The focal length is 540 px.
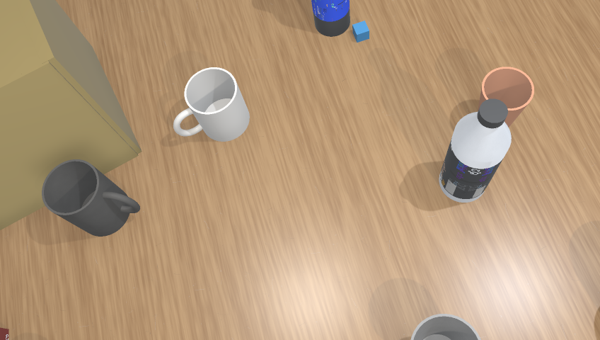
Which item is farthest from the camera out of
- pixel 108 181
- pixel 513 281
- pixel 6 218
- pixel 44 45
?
pixel 6 218

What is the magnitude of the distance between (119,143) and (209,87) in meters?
0.159

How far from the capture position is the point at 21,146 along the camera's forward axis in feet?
2.337

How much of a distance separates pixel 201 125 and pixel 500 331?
509 mm

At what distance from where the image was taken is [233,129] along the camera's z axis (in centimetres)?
83.2

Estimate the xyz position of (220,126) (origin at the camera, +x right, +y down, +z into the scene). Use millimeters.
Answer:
(-118, -65, 809)

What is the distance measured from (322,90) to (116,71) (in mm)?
359

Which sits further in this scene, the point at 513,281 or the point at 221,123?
the point at 221,123

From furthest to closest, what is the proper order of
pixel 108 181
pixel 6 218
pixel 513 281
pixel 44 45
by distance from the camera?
pixel 6 218
pixel 108 181
pixel 513 281
pixel 44 45

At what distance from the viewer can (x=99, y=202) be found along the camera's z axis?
0.742m

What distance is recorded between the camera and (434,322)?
660mm

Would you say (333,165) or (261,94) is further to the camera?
(261,94)

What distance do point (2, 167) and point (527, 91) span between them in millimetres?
713

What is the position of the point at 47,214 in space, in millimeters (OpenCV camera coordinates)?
(-392, 70, 843)

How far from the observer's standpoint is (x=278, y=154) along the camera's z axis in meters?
0.837

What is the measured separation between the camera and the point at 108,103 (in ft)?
2.643

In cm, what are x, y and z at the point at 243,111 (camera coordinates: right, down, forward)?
(-8.6, -8.9, 82.8)

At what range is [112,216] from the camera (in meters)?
0.784

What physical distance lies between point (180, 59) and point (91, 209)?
12.44 inches

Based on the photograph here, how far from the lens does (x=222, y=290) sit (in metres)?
0.767

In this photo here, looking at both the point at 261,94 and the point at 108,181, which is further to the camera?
the point at 261,94

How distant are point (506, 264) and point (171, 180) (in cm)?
50.1

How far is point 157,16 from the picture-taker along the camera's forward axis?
0.966 metres
